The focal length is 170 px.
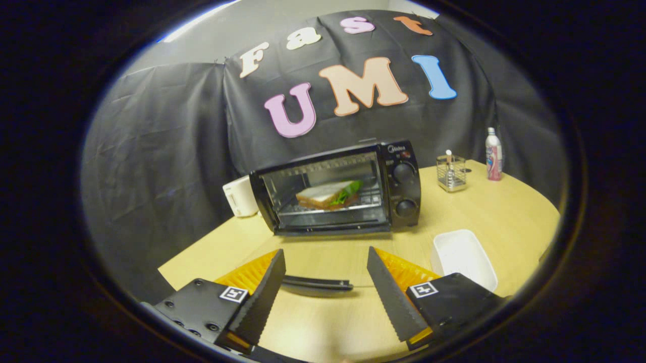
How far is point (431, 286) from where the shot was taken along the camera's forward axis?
0.060m

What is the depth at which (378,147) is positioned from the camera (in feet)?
0.844

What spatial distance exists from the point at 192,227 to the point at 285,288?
780mm

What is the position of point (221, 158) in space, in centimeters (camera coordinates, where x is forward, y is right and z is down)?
(84.6, -64.0, -20.6)

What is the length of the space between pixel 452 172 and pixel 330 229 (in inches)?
15.08

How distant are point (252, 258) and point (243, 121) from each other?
0.922 meters

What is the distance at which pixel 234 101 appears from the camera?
0.819 meters

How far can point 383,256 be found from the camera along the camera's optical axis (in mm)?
121

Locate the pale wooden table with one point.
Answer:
(505,217)

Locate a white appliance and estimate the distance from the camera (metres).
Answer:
(241, 197), 0.587 metres

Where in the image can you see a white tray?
(462, 254)

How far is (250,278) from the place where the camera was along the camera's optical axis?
0.086 m

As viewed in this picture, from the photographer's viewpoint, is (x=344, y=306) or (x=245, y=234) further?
(x=245, y=234)

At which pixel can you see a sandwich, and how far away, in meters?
(327,194), 0.334 meters

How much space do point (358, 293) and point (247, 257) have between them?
282 mm

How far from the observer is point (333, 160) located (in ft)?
0.943

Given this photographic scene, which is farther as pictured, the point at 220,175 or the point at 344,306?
the point at 220,175

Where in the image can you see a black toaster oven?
(398, 189)

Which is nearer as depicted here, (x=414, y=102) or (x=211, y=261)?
(x=211, y=261)

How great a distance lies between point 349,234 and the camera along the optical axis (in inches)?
12.74

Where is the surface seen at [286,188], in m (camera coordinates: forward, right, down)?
(0.420, -0.105, 0.002)

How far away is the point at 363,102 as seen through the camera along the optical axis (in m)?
0.646

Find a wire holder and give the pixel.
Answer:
(450, 173)
